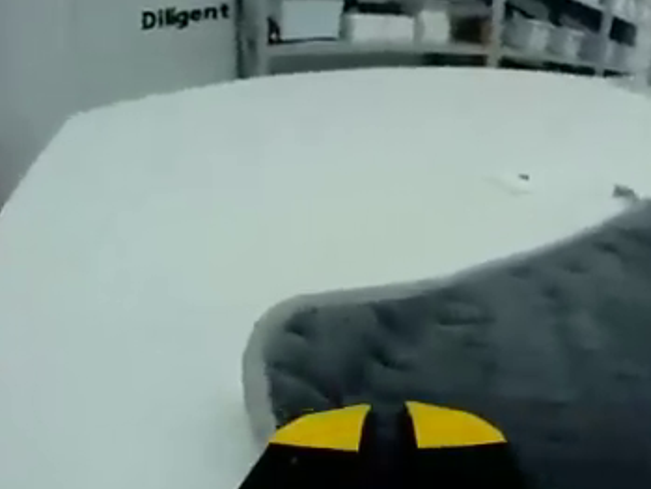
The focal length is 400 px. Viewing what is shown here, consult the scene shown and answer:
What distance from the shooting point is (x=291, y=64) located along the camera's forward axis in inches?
86.50

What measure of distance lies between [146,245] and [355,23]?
2147 millimetres

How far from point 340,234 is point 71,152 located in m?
0.389

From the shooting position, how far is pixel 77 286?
0.702 feet

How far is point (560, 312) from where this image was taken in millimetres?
182

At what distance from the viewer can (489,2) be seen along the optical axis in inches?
99.00

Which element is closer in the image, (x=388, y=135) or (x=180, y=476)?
(x=180, y=476)

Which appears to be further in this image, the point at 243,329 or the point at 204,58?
the point at 204,58

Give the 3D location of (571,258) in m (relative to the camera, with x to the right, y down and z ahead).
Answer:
(0.157, 0.010, 0.220)

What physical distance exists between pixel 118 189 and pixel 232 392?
247mm

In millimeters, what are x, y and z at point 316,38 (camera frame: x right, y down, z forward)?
(-79, -1114, 1966)

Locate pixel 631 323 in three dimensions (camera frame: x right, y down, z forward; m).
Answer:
(0.164, 0.045, 0.167)

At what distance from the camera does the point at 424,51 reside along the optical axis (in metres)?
2.127

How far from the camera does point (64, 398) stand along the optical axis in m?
0.147

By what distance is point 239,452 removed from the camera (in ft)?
0.440

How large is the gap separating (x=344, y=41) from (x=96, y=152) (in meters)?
1.823

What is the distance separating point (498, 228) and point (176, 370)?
220 mm

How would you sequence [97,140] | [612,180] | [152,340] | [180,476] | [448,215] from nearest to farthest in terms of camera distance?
[180,476] → [152,340] → [448,215] → [612,180] → [97,140]

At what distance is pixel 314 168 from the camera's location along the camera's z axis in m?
0.341

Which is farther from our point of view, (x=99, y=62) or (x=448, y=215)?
(x=99, y=62)

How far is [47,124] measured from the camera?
1.674 metres

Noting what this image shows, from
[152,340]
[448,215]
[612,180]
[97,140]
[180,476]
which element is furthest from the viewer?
[97,140]

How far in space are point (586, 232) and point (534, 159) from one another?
14.9 centimetres
